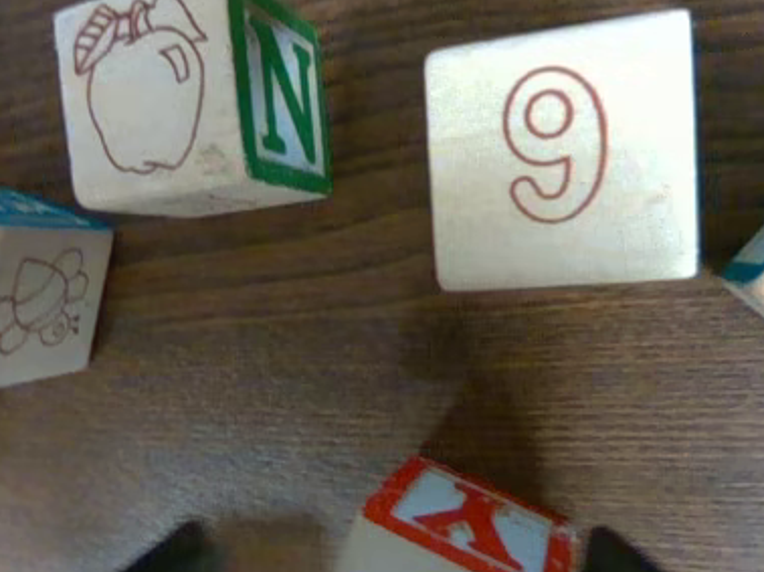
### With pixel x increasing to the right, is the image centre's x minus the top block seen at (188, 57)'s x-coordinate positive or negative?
Positive

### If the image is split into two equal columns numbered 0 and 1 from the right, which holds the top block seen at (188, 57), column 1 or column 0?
Column 1

